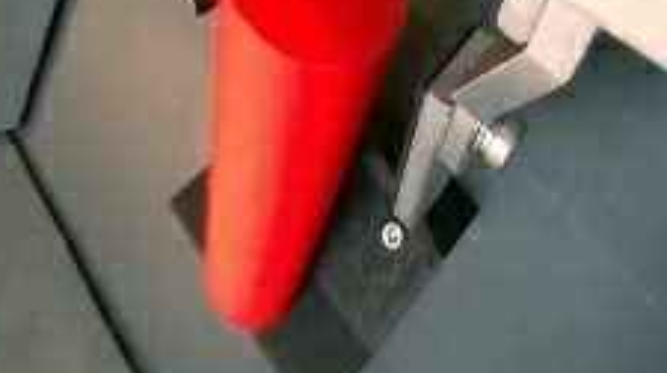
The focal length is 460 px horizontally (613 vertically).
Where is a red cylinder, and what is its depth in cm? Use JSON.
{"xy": [312, 4], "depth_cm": 11.6}
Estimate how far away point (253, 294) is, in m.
0.200
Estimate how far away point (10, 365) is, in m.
0.329
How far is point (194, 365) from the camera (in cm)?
31.0
